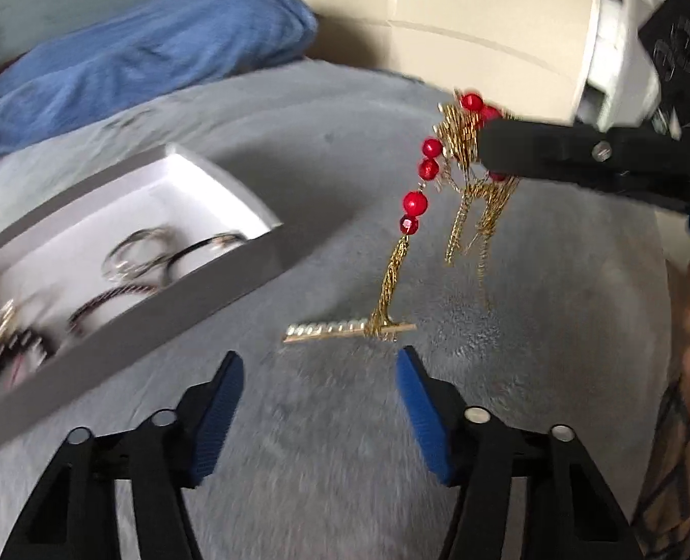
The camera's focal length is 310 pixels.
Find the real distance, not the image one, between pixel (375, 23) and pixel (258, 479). Approx. 1692 millimetres
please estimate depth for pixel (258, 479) Approx. 107 millimetres
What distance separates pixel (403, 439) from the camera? Approx. 124 millimetres
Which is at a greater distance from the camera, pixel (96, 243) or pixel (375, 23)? Pixel (375, 23)
